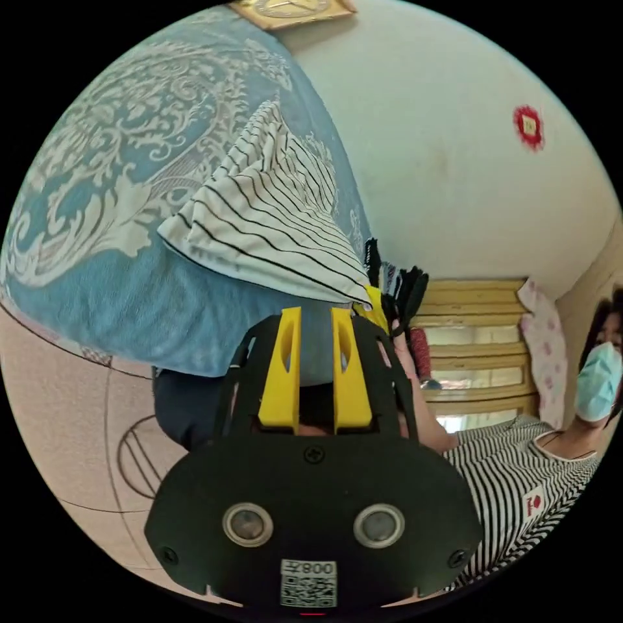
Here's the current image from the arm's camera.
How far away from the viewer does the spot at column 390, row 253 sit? 1.7m
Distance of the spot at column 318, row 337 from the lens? 0.5m
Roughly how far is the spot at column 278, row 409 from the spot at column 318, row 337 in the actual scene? 0.4m
